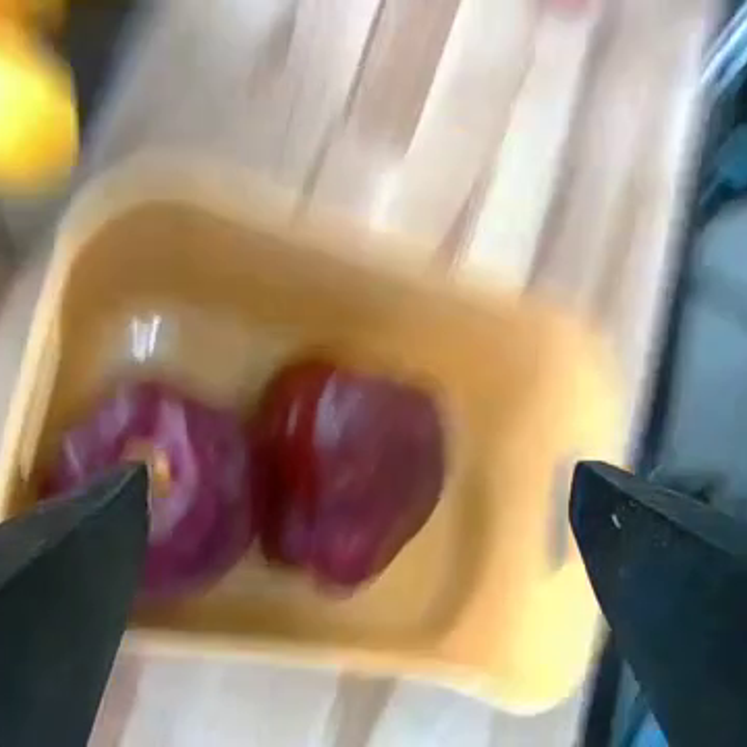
how far from the red fruit near (347, 426) are the gripper tips right now

12.0 cm in a straight line.

